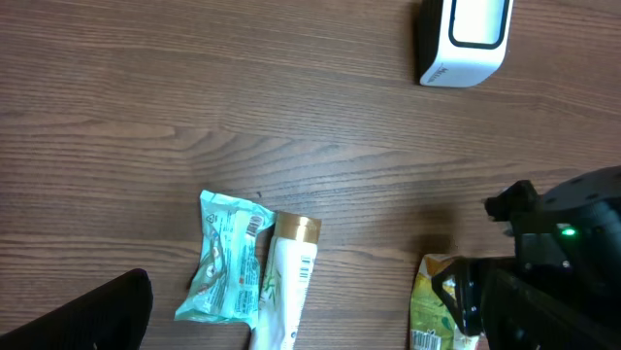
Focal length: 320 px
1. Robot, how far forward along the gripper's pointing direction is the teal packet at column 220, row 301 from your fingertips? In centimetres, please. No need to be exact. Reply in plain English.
For the fingertips to be even with the teal packet, the arm must advance 15 centimeters.
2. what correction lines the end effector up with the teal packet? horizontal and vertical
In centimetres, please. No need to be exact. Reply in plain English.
Lining the jaws up with the teal packet requires a translation of 9 centimeters to the left and 17 centimeters down.
